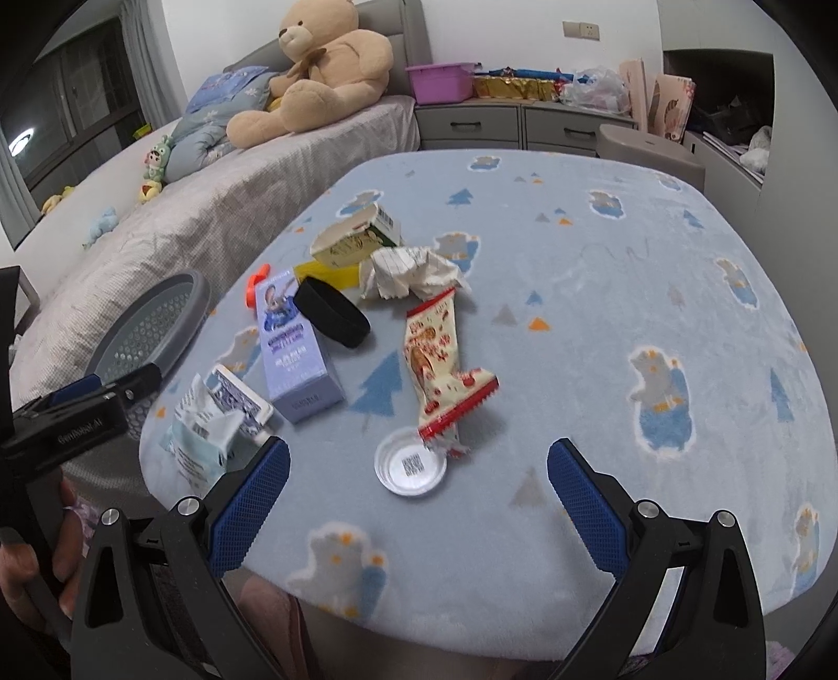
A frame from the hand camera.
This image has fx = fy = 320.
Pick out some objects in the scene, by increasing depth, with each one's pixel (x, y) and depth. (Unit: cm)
- red cream snack packet: [445, 393]; 15.6 cm
- white blue plastic packet: [203, 434]; 16.8 cm
- white plastic lid: [404, 464]; 17.9 cm
- purple box: [301, 382]; 19.0 cm
- crumpled white paper: [388, 273]; 22.7 cm
- orange plastic object: [262, 273]; 33.2 cm
- gray stool: [629, 145]; 49.1 cm
- pink plastic bin: [446, 83]; 96.8 cm

